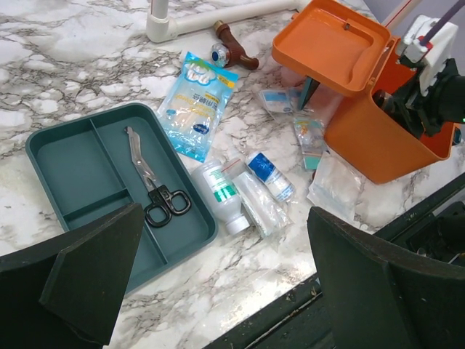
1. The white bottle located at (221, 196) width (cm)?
3.9 centimetres
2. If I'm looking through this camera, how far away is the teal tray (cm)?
36.1 centimetres
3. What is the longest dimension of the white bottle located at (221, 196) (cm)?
9.8 centimetres
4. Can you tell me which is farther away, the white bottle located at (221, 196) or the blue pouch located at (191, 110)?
the blue pouch
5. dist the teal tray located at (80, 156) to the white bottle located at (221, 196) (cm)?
18.8 centimetres
